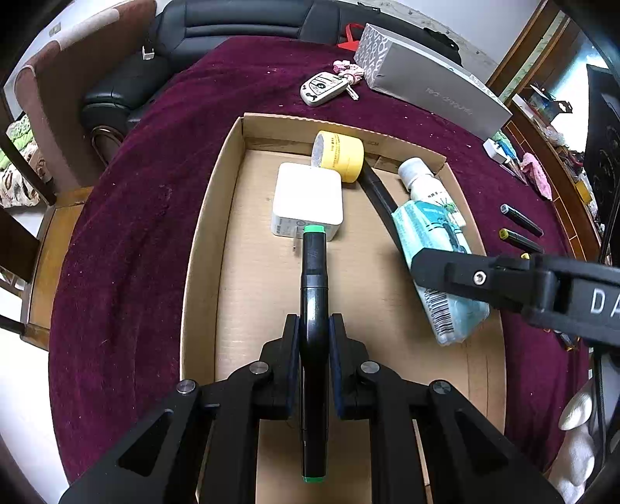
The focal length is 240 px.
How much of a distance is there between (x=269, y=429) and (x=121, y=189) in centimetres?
20.1

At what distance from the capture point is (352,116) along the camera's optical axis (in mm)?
250

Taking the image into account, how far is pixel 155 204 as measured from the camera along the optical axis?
0.465 ft

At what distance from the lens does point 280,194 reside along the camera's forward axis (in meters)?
0.14

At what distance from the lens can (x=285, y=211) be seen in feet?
0.46

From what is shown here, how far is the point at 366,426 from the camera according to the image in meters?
0.12

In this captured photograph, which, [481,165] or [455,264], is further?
[481,165]

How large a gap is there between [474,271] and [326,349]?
0.248ft

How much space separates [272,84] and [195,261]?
0.26 metres

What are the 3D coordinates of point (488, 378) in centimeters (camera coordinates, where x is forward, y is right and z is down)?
(13.2, 14.0, 9.2)

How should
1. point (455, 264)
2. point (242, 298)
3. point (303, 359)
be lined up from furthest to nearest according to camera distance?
point (242, 298) → point (303, 359) → point (455, 264)

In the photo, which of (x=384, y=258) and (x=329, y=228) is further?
(x=384, y=258)

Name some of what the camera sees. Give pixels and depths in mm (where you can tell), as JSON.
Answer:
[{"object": "pack", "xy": [421, 226], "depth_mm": 109}, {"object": "key fob", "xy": [324, 89], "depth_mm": 238}, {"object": "chair", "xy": [50, 240]}, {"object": "cardboard tray", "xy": [205, 233], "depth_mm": 121}, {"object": "dark red tablecloth", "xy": [147, 194], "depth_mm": 142}, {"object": "grey box", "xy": [434, 89], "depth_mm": 269}]

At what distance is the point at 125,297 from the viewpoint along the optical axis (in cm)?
11.4

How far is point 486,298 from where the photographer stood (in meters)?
0.07

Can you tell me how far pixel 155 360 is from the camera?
108 mm

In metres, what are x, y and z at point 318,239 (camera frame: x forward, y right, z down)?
(0.127, 0.004, -0.012)

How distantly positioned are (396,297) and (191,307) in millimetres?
133
